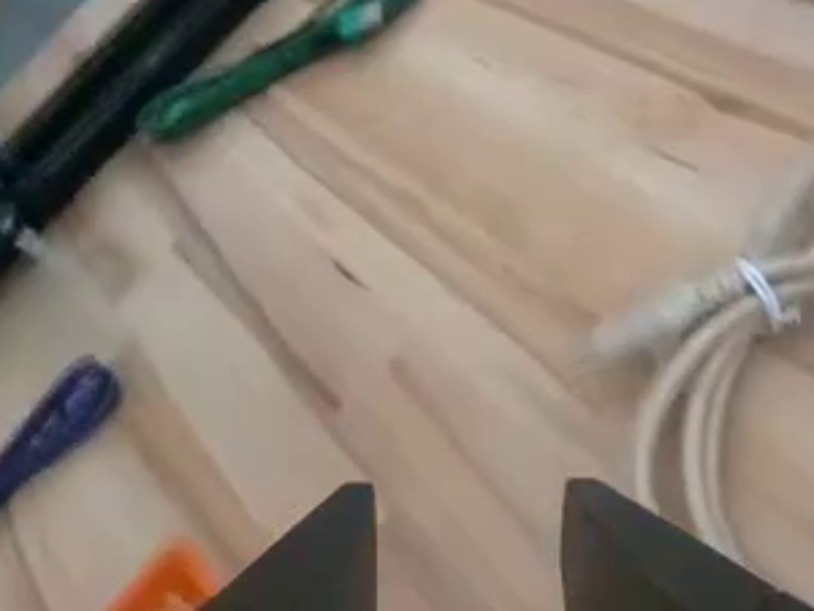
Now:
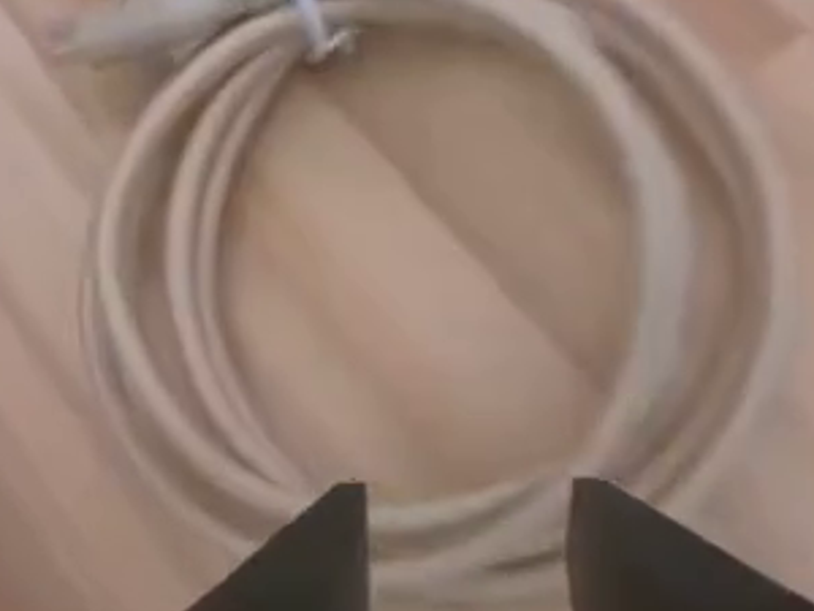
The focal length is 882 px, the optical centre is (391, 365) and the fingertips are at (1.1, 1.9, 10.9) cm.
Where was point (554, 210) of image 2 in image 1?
out of view
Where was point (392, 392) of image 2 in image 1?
out of view
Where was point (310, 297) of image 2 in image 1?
[813, 522]
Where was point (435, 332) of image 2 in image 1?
out of view
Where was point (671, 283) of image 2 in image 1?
out of view
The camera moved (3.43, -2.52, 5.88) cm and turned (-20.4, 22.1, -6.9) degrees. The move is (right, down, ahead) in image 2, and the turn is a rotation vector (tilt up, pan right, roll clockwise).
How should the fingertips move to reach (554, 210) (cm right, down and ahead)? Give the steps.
In image 1: out of view, so can't triangulate
Depth by eye ~ 20.4 cm
Right of the camera = (x - centre x) * depth / focal length = (554 - 391) * 20.4 / 882 = 3.8 cm
Down from the camera = (y - centre y) * depth / focal length = (210 - 365) * 20.4 / 882 = -3.6 cm
Offset = (right, down, depth) - fingertips = (3.8, -3.6, 20.4) - (1.1, 1.9, 10.9) = (2.7, -5.5, 9.5) cm
Would closing now pinch that exact spot? no
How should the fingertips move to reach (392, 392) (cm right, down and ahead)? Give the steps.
In image 1: out of view, so can't triangulate
Depth by eye ~ 20.0 cm
Right of the camera = (x - centre x) * depth / focal length = (392 - 391) * 20.0 / 882 = 0.0 cm
Down from the camera = (y - centre y) * depth / focal length = (392 - 365) * 20.0 / 882 = 0.6 cm
Offset = (right, down, depth) - fingertips = (0.0, 0.6, 20.0) - (1.1, 1.9, 10.9) = (-1.1, -1.3, 9.1) cm
Would closing now pinch that exact spot? no
